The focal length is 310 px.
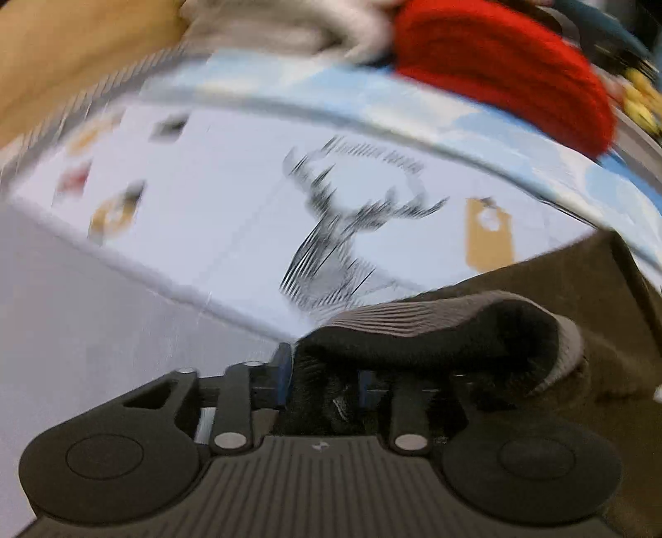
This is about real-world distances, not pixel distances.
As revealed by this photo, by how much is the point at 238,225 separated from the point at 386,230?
0.501ft

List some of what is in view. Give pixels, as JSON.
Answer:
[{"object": "ribbed waistband", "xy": [439, 331]}]

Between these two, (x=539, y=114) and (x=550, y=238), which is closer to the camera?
(x=550, y=238)

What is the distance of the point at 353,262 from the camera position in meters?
0.288

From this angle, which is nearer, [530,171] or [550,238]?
[550,238]

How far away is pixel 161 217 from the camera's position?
0.309 m

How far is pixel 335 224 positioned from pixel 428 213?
111 mm

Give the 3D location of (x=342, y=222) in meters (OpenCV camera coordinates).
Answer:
(0.020, -0.058, 0.318)

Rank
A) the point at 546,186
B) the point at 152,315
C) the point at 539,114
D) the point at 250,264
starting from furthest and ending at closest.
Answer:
the point at 539,114, the point at 546,186, the point at 250,264, the point at 152,315

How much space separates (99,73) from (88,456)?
2.767 feet

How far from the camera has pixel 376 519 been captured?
4.0 cm

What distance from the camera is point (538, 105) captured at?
18.53 inches

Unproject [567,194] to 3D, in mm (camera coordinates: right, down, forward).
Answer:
(416, -142, 391)

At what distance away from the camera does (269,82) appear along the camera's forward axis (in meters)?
0.528

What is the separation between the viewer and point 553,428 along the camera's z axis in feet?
0.180

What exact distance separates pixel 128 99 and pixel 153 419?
2.487ft

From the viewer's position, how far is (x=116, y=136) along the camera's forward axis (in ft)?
1.392

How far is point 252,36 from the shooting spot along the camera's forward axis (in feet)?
1.895
